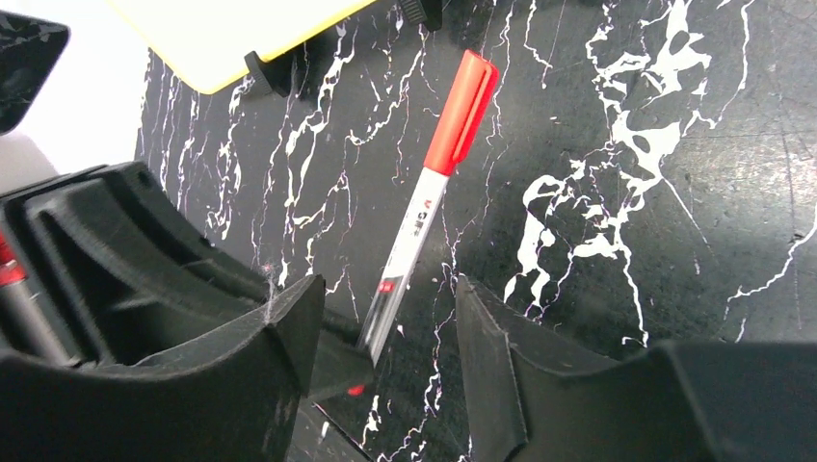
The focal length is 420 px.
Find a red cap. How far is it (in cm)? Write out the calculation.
Location: (478, 74)
Opposite edges: (441, 172), (483, 60)
Size in the image = √((483 − 441)² + (172 − 60)²) = 120 px
Actual size ≈ 3.8 cm
Distance from the camera = focal length × actual size / size in the image = 420 × 3.8 / 120 = 13.3 cm
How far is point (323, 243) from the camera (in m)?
0.318
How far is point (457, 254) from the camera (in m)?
0.242
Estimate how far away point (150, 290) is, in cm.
12.5
